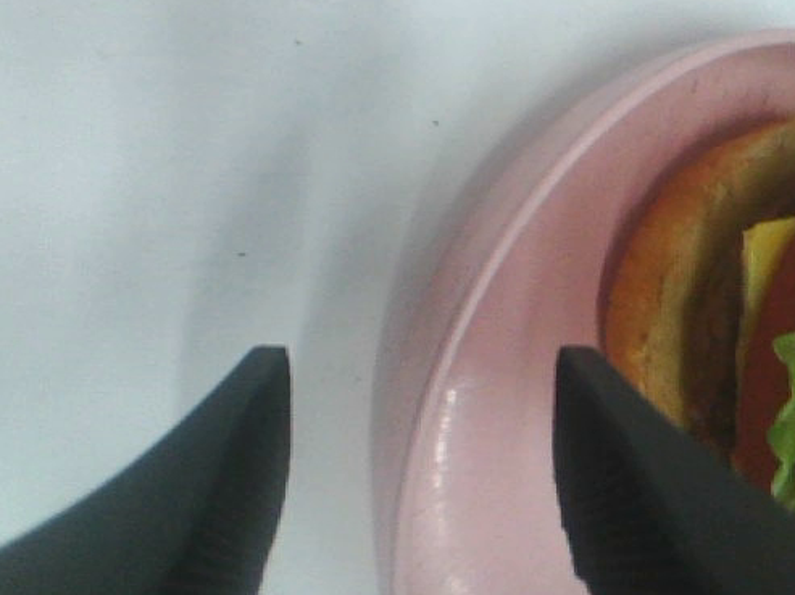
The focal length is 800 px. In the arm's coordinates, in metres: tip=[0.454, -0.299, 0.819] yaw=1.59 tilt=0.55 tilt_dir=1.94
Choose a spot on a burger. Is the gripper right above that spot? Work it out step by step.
Burger: at (771, 312)
Where the gripper would land: (287, 299)
Gap right in the picture ≈ 0.085 m
Gap up in the picture ≈ -0.001 m
Picture right, in the arm's axes = (cos(yaw), sin(yaw)) = (cos(1.59), sin(1.59)) = (-0.019, 1.000)
Picture up, in the arm's axes = (-sin(yaw), cos(yaw)) = (-1.000, -0.019)
Move = gap right * picture right + gap up * picture up = 0.085 * (-0.019, 1.000) + (-0.001) * (-1.000, -0.019) = (-0.001, 0.085) m
New position = tip + move = (0.454, -0.299) + (-0.001, 0.085) = (0.453, -0.214) m
Length of the move = sqrt((-0.001)^2 + 0.085^2) = 0.085 m
Lined up (within 0.02 m)? 0.085 >= 0.02, so no
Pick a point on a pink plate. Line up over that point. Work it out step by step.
Pink plate: at (470, 537)
Where the gripper would land: (287, 299)
Gap right in the picture ≈ 0.044 m
Gap up in the picture ≈ -0.065 m
Picture right, in the arm's axes = (cos(yaw), sin(yaw)) = (cos(1.59), sin(1.59)) = (-0.019, 1.000)
Picture up, in the arm's axes = (-sin(yaw), cos(yaw)) = (-1.000, -0.019)
Move = gap right * picture right + gap up * picture up = 0.044 * (-0.019, 1.000) + (-0.065) * (-1.000, -0.019) = (0.064, 0.045) m
New position = tip + move = (0.454, -0.299) + (0.064, 0.045) = (0.518, -0.254) m
Length of the move = sqrt(0.064^2 + 0.045^2) = 0.078 m
Lined up already (within 0.02 m)? 0.078 >= 0.02, so no
